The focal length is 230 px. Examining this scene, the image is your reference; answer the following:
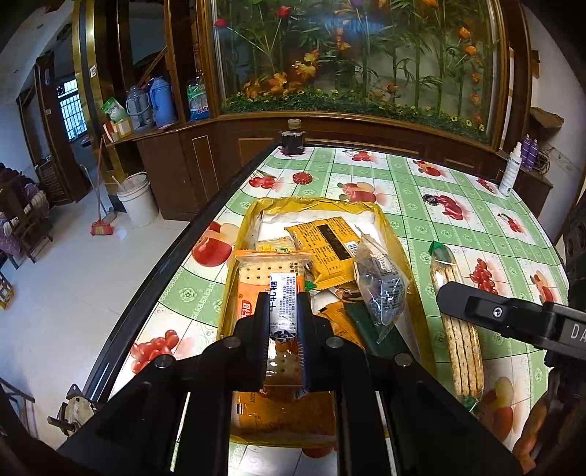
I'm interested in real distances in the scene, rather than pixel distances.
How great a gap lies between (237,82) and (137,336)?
140.8cm

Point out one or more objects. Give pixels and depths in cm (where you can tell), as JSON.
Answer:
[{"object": "yellow tray", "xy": [387, 226], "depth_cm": 27.4}, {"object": "dark jar", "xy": [291, 140], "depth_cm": 54.1}, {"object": "orange cracker pack", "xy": [252, 289], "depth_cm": 18.3}, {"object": "yellow packet", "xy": [326, 245], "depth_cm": 24.2}, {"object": "white bottle", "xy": [511, 172]}, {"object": "table", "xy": [457, 182], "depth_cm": 44.2}]

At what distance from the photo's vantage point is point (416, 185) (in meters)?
0.428

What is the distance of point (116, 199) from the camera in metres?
1.786

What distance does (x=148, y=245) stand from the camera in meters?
1.472

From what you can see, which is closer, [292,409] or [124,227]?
[292,409]

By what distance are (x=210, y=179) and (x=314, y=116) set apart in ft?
2.628

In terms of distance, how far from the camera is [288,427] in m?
0.131

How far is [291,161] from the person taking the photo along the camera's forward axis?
1.738 feet

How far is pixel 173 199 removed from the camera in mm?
1512

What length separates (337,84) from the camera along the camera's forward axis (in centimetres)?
100.7

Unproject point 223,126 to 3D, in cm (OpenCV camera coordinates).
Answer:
(-35.5, -69.5, 123.3)

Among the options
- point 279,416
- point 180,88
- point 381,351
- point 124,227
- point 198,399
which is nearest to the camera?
point 198,399

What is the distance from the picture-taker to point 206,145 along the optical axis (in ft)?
4.235

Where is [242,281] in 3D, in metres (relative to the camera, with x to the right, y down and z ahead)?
(-0.033, 0.035, 0.187)

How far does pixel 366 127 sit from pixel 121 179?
1.965m

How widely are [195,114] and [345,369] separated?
1541 mm

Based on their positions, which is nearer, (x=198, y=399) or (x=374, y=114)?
(x=198, y=399)
